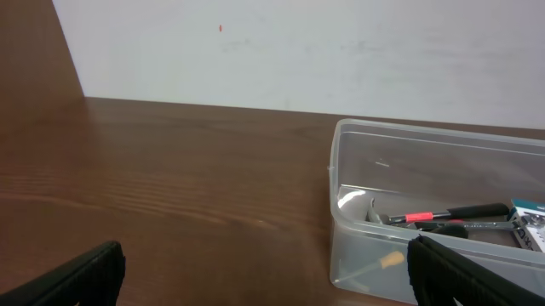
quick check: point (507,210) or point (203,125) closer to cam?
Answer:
point (507,210)
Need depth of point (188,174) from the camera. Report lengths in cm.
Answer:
~40.6 cm
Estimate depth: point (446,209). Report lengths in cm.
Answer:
~36.0 cm
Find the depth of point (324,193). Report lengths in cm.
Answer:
~37.9 cm
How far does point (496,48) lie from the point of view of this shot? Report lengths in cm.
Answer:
~49.8 cm
